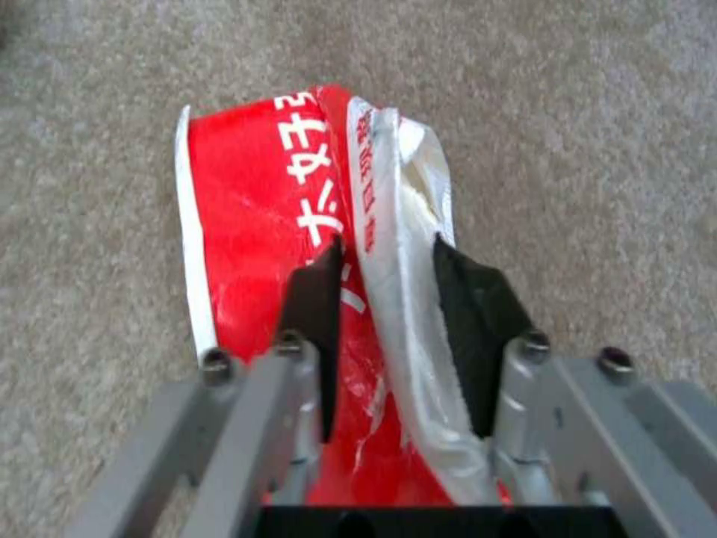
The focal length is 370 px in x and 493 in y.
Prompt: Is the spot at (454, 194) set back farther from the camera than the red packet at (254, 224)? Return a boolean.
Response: true

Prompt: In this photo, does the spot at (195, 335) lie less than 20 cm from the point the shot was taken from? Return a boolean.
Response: true

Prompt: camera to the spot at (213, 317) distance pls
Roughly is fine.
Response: 12 cm

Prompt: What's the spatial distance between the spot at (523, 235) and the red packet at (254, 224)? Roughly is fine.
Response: 11 cm

